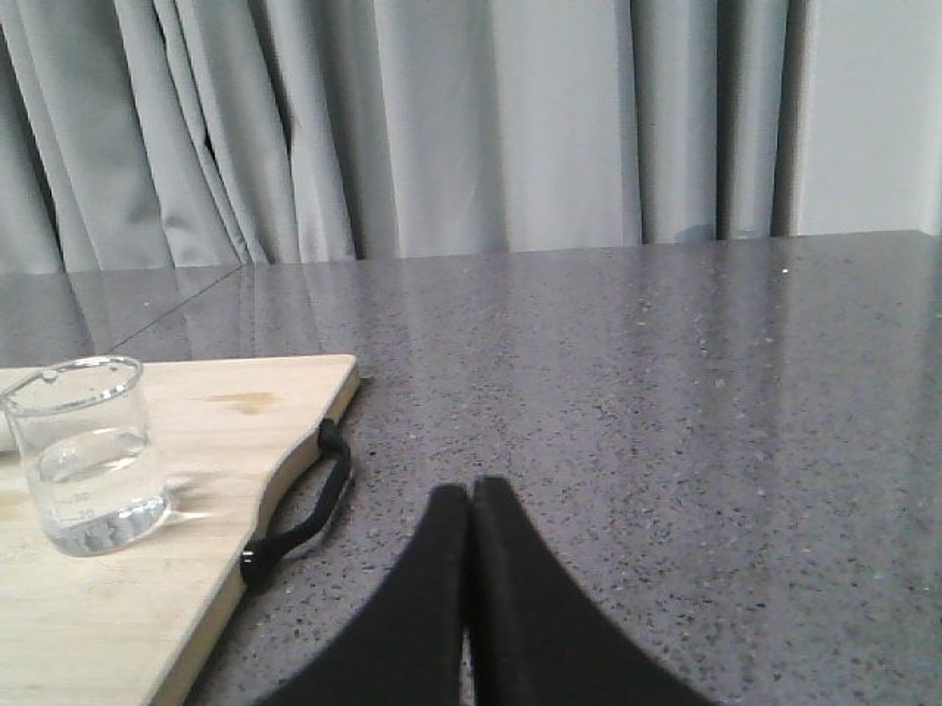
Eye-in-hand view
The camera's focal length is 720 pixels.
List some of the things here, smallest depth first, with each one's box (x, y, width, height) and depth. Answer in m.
1. wooden board: [0, 356, 358, 350]; 0.227 m
2. clear glass cup: [0, 356, 171, 200]; 0.261 m
3. gray curtain: [0, 0, 942, 272]; 0.754 m

